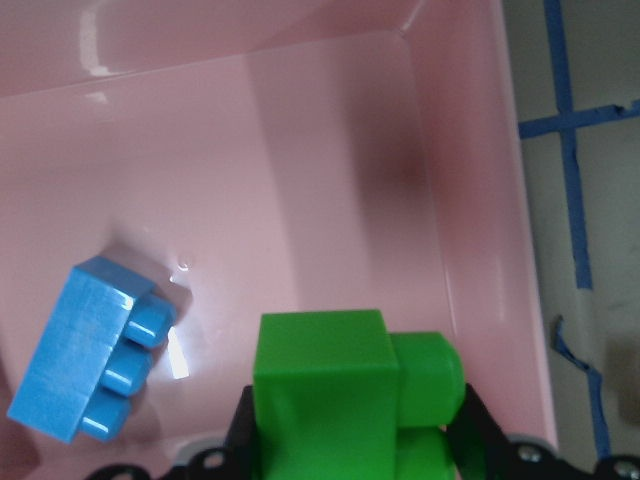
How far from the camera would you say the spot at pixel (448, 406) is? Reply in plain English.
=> It's about 12.9 cm away.
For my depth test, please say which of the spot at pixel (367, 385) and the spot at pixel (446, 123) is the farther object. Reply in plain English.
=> The spot at pixel (446, 123), I'd say.
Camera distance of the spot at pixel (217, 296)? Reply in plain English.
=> 25.9 cm or so.
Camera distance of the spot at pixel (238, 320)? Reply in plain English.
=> It's about 26.1 cm away.
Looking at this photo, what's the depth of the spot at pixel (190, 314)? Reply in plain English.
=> 26.0 cm or so.
